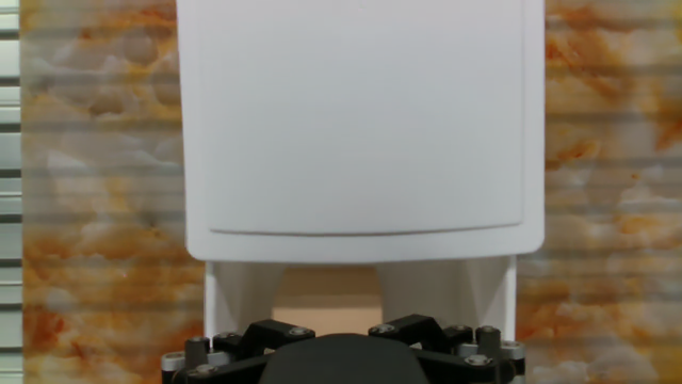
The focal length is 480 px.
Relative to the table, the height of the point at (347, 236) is 20.0 centimetres.
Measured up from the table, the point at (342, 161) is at 20.1 centimetres.
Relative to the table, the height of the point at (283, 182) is 20.1 centimetres.
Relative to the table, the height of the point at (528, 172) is 20.0 centimetres.
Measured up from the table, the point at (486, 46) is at 20.1 centimetres.
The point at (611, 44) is 0.0 centimetres above the table.
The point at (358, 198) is 20.1 centimetres above the table.
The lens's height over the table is 42.5 centimetres.
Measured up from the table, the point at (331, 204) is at 20.1 centimetres.
